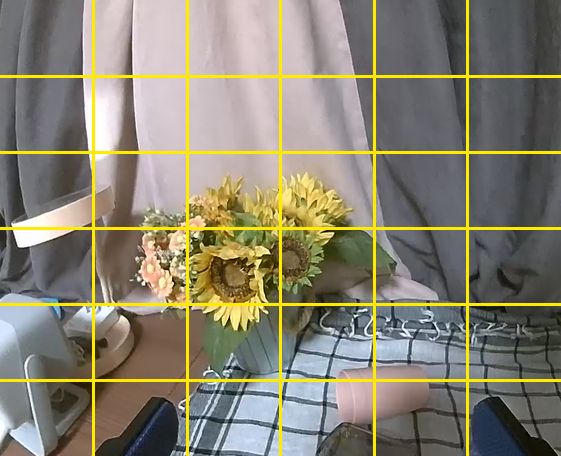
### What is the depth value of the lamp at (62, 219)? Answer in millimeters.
426 mm.

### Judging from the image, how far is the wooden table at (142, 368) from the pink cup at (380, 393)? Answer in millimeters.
386 mm.

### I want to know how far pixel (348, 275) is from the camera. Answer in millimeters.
608 mm.

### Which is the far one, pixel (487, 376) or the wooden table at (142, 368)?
The wooden table at (142, 368).

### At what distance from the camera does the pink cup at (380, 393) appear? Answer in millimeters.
380 mm.

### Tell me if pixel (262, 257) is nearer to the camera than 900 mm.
Yes.

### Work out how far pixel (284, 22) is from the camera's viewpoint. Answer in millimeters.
455 mm.

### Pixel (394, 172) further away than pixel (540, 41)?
Yes.

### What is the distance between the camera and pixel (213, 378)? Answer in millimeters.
495 mm.

